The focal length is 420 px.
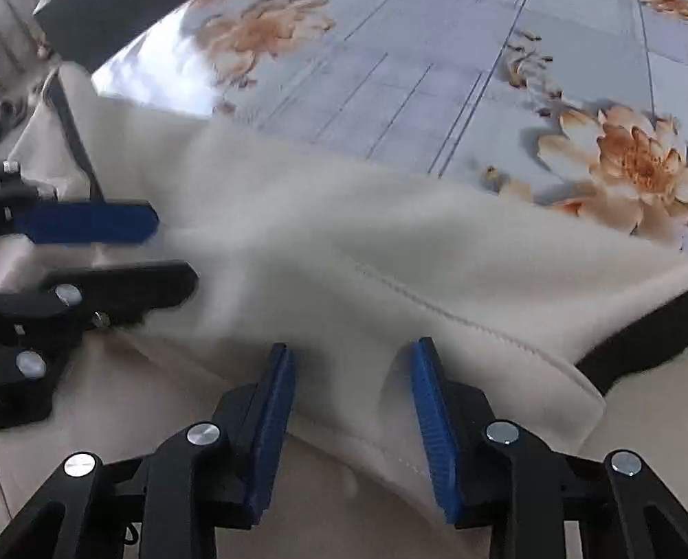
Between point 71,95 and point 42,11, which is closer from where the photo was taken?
point 71,95

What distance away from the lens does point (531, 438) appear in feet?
0.244

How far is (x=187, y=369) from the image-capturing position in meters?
0.137

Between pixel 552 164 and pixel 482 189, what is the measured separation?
0.129ft

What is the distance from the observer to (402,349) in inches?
4.85

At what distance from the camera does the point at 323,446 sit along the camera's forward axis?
0.404 ft

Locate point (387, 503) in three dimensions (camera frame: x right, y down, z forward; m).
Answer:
(0.013, 0.069, 0.117)

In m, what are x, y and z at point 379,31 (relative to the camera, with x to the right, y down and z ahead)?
(0.024, -0.167, 0.249)

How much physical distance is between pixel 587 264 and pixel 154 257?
15.5 centimetres

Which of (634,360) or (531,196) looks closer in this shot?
(634,360)

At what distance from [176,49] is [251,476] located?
32.8 cm

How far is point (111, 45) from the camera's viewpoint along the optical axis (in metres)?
1.126

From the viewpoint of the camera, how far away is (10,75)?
1.518 m

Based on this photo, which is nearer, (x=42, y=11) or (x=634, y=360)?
(x=634, y=360)

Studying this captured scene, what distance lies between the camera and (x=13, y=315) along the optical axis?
0.083m

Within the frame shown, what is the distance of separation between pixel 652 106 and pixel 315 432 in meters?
0.245

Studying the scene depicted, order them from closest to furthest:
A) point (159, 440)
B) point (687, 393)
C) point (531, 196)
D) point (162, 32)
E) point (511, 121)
point (687, 393)
point (159, 440)
point (531, 196)
point (511, 121)
point (162, 32)

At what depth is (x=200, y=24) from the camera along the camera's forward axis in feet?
0.982

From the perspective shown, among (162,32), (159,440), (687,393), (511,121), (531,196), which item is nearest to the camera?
(687,393)

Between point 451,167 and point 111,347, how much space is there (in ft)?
0.542

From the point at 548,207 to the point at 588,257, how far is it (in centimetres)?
4.9

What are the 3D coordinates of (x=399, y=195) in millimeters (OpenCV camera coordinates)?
(19, -29, 145)

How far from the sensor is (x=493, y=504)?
6.4 cm
